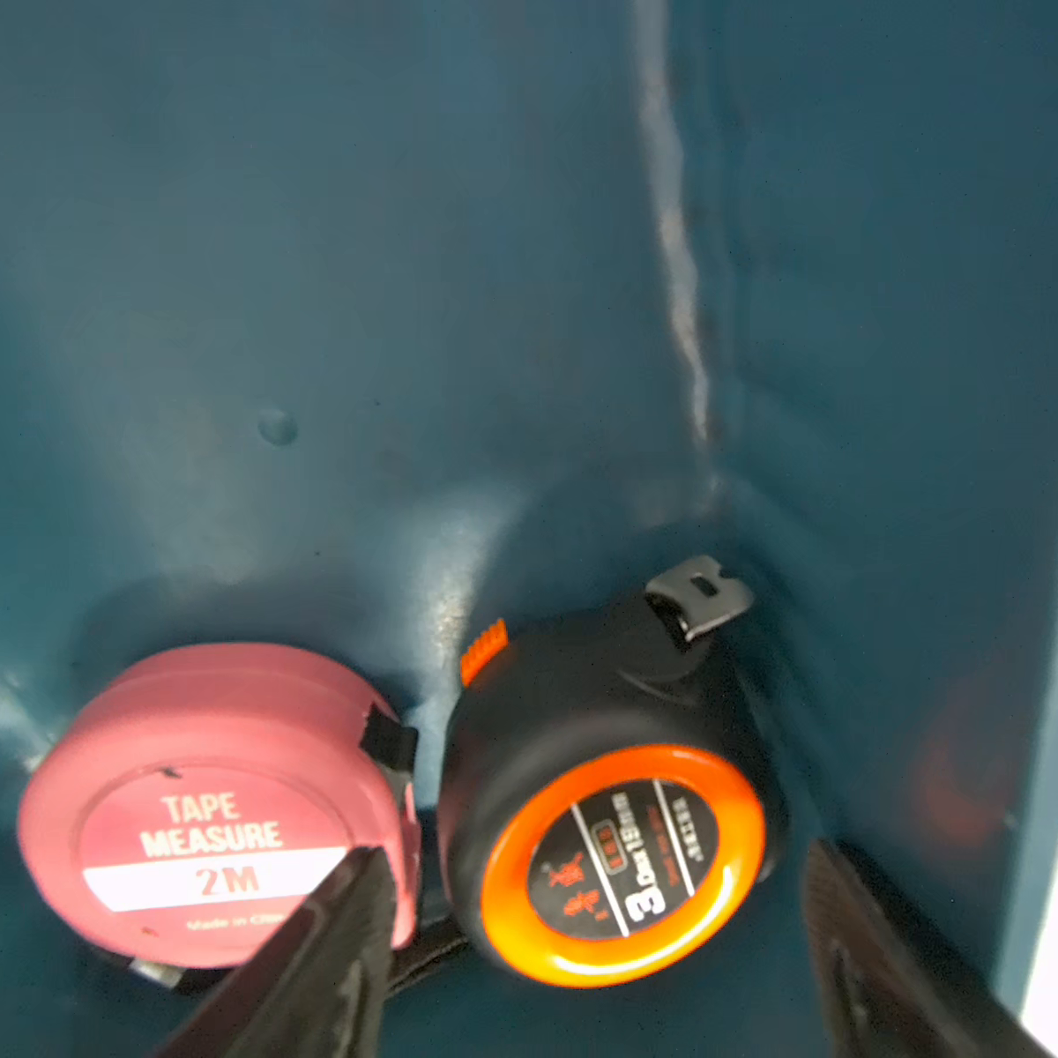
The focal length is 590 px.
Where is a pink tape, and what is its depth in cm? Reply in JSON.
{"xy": [202, 732], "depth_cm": 9.0}
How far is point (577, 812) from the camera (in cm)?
8.4
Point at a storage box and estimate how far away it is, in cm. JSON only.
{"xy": [257, 273], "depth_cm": 8.2}
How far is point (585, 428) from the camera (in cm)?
9.8
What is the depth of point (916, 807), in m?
0.072
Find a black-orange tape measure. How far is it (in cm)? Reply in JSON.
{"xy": [615, 732], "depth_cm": 8.4}
